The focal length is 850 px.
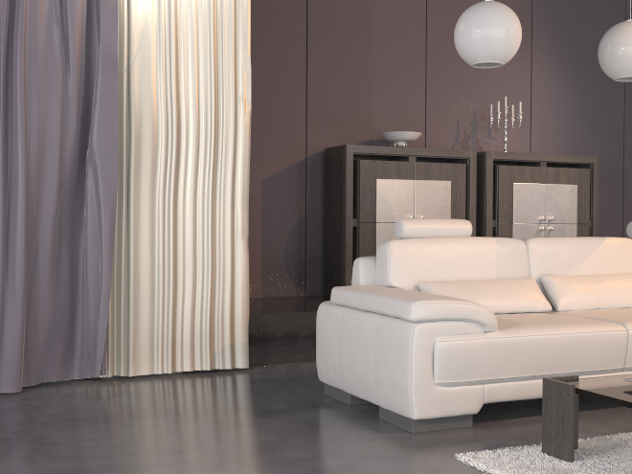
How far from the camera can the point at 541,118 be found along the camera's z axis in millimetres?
6992

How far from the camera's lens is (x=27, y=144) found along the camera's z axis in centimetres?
411

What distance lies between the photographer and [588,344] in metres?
3.62

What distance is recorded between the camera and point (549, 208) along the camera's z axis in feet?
21.4

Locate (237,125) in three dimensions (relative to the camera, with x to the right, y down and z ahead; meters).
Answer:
(-0.44, -0.62, 4.74)

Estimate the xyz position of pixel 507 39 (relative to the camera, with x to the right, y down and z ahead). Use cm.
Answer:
(85, -88, 377)

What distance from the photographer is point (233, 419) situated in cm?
357

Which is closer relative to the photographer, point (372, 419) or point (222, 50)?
point (372, 419)

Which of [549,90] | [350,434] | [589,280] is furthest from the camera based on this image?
[549,90]

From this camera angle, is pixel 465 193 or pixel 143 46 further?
pixel 465 193

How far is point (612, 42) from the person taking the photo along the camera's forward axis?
4.16 m

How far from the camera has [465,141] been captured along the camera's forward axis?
22.0 feet

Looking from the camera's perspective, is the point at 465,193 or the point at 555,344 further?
the point at 465,193

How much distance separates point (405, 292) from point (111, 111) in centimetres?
180

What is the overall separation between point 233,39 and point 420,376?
231 centimetres

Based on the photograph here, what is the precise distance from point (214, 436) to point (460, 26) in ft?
6.86

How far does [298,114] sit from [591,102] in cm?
271

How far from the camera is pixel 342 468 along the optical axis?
9.40 feet

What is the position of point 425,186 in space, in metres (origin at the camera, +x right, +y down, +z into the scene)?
(0.79, -0.36, 6.08)

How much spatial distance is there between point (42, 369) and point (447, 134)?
3.68 m

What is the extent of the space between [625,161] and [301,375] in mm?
4159

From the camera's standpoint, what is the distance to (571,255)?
4431mm

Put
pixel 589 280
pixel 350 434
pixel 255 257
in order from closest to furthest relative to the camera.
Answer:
pixel 350 434 < pixel 589 280 < pixel 255 257
